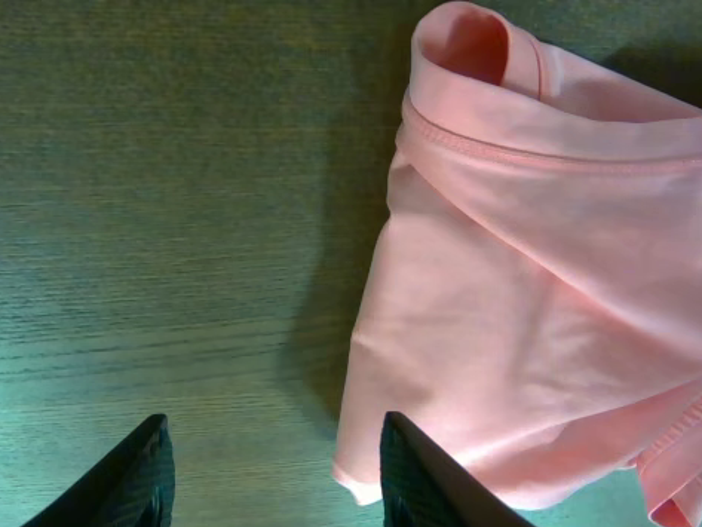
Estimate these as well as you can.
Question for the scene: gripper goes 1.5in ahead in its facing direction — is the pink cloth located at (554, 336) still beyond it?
yes
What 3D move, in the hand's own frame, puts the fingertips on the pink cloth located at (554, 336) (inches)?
right by 3.9in, down by 1.0in, forward by 2.9in
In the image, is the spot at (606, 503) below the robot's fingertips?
yes
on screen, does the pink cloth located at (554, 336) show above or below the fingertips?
above
